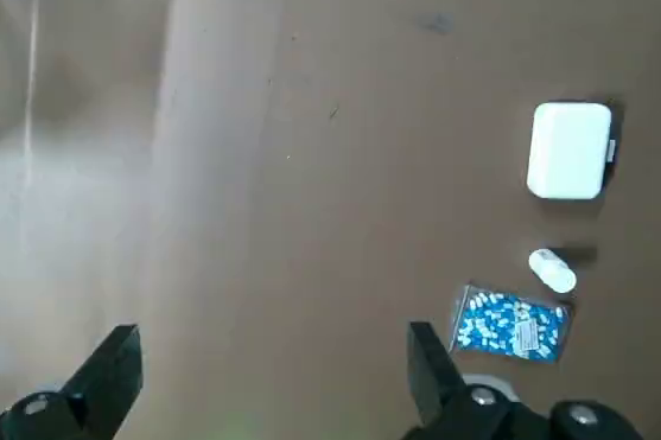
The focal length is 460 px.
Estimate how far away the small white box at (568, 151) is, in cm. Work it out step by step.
Physical span ≈ 10.8 cm
Edge pixels: (564, 198), (574, 102)
Apparent span = √((574 - 564)² + (198 - 102)²) = 97 px
Distance from the camera = focal length × physical span / apparent span = 460 × 10.8 / 97 = 51.2 cm
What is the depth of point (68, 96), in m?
0.567
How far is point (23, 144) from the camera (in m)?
0.584
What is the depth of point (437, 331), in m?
0.601
